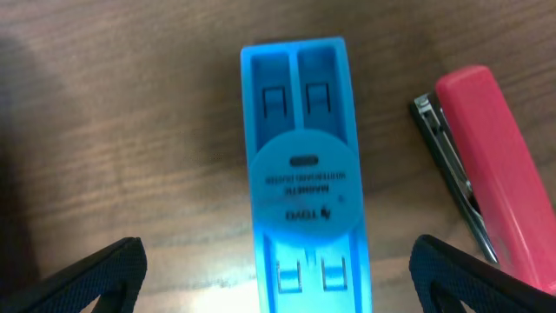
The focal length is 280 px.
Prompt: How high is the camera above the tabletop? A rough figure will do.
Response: Roughly 15cm.

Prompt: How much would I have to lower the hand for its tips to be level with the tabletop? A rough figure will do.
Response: Roughly 6cm.

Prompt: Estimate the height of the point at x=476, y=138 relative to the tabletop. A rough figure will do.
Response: Roughly 4cm.

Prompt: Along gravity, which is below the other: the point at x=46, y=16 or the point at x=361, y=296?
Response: The point at x=46, y=16.

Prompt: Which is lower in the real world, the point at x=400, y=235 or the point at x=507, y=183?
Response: The point at x=400, y=235.

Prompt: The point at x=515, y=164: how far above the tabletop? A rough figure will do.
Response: Roughly 4cm.

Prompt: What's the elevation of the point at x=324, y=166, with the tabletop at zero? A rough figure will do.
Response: Roughly 3cm.

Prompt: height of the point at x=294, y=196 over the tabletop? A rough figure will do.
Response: Roughly 3cm.

